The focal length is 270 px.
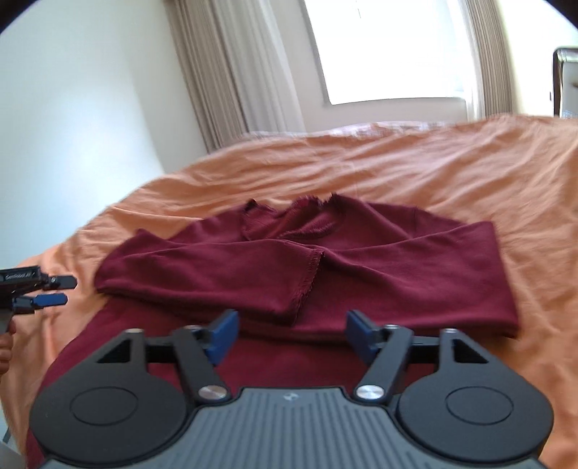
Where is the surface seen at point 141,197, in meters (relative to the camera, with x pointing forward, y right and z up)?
(0.620, -0.397, 0.146)

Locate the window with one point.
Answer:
(390, 50)

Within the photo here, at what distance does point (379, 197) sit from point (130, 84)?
2421 millimetres

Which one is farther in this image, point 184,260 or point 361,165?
point 361,165

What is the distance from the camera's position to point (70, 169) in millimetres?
1284

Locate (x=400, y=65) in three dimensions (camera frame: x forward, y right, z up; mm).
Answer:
(2163, 1163, 1983)

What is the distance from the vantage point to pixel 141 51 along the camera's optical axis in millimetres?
1676

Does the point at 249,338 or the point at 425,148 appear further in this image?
the point at 425,148

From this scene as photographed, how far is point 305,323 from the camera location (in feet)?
0.72

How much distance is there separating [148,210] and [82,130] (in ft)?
5.26

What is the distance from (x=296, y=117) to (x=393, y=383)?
271.4 centimetres

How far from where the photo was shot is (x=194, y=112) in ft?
8.33

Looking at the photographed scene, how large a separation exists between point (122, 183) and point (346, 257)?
208.7 centimetres

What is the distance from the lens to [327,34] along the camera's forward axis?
2117 mm

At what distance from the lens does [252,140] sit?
699 millimetres

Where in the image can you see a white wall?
(79,108)

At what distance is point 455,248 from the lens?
9.04 inches

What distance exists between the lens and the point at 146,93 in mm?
1858
